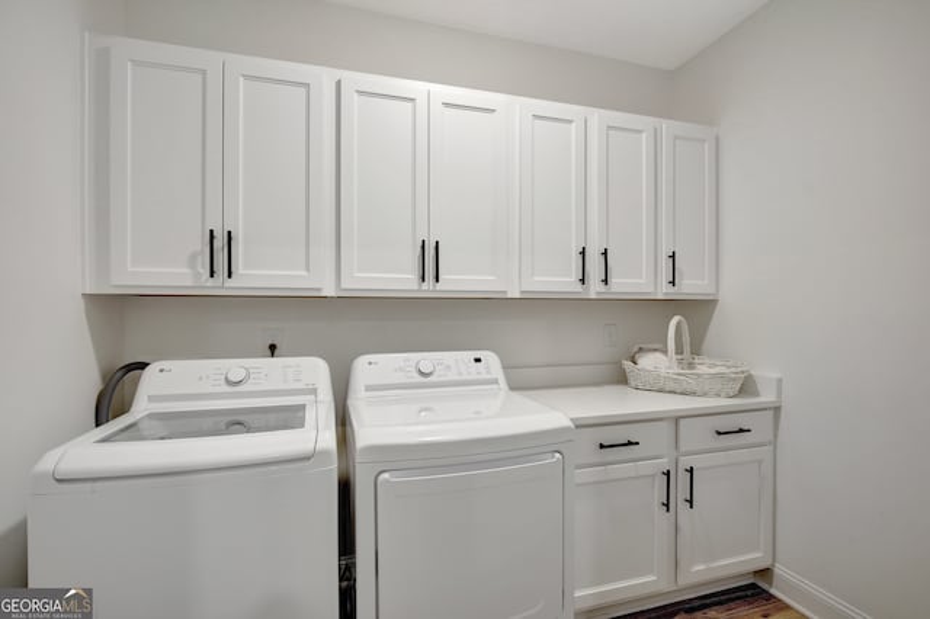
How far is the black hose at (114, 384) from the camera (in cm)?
147.9
